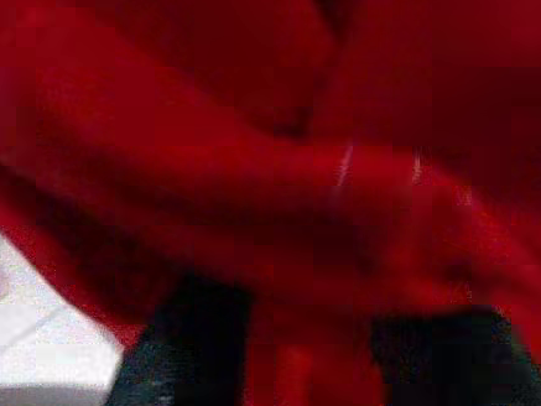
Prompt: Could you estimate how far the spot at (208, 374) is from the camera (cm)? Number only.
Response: 6.1

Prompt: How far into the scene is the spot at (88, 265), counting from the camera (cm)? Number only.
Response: 9.2

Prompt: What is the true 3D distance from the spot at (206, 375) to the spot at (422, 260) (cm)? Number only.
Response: 3.0

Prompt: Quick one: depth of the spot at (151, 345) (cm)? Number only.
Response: 6.3

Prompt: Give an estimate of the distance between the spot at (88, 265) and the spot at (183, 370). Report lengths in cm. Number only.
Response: 4.0

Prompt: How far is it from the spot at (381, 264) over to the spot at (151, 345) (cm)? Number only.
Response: 3.1

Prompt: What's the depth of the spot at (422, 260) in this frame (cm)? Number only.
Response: 6.1

